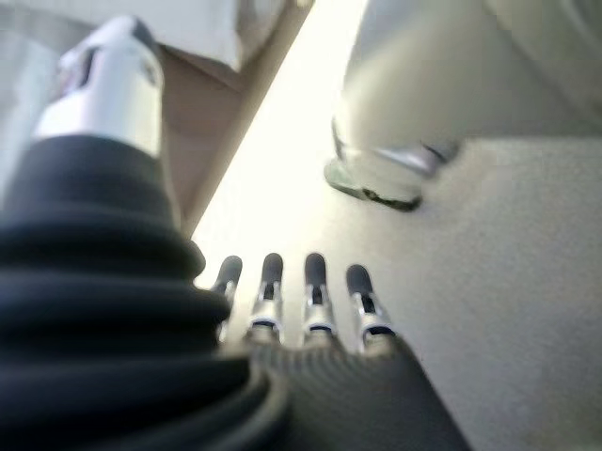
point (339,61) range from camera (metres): 0.562
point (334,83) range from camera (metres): 0.564
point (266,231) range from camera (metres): 0.587
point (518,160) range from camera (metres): 0.501
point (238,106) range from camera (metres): 0.453
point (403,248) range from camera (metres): 0.544
